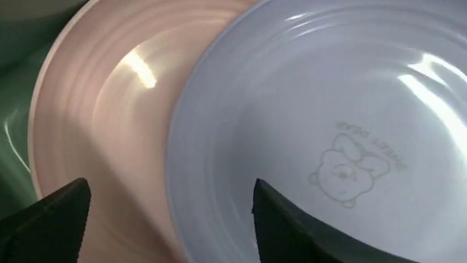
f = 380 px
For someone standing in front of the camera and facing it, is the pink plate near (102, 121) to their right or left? Right
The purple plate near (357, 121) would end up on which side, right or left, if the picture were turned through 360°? Right
